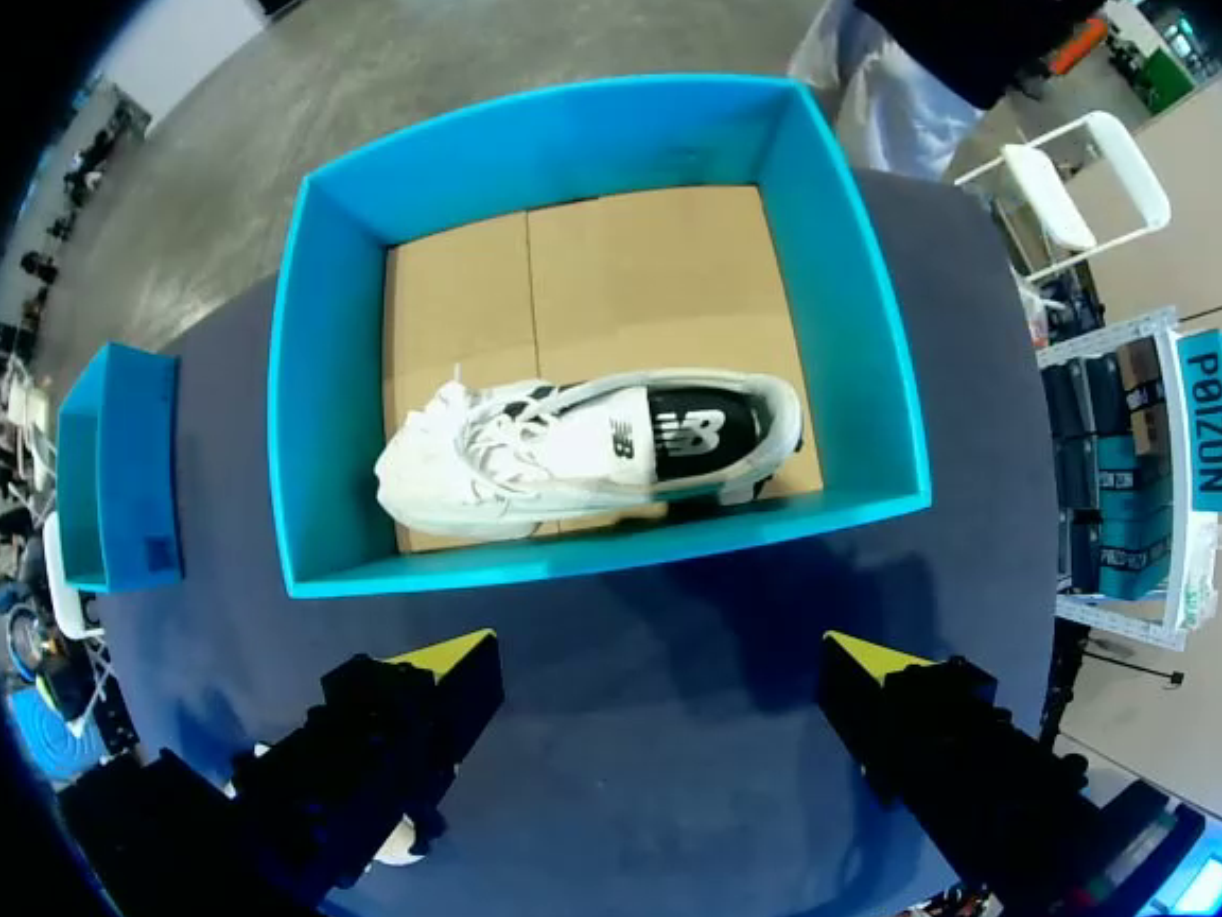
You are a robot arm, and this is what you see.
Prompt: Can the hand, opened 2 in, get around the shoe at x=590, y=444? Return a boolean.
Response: false

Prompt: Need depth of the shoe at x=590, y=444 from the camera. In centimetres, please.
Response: About 24.0 cm from the camera.

